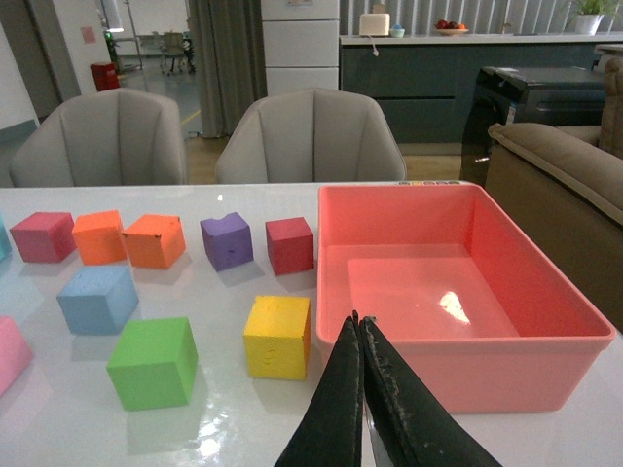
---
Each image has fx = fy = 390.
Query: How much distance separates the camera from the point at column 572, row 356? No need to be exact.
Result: 13 inches
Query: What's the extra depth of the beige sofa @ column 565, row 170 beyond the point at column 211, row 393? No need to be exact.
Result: 33 inches
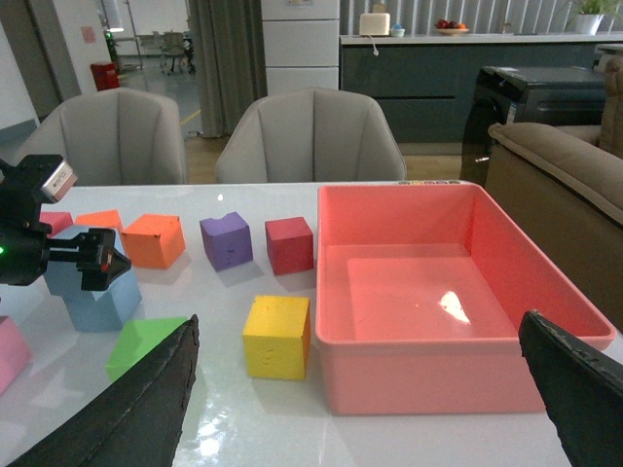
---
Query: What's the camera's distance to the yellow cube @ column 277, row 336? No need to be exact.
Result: 15 inches
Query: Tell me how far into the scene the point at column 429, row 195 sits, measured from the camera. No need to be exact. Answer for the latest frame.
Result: 23 inches
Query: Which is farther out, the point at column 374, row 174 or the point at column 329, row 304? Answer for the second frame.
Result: the point at column 374, row 174
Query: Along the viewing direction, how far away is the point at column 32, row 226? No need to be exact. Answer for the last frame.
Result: 13 inches
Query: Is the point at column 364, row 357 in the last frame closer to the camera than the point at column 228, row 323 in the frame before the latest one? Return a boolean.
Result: true
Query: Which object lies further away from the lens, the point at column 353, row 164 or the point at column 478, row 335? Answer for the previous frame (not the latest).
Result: the point at column 353, row 164
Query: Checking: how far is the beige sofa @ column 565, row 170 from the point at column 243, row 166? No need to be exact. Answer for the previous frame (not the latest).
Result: 40 inches
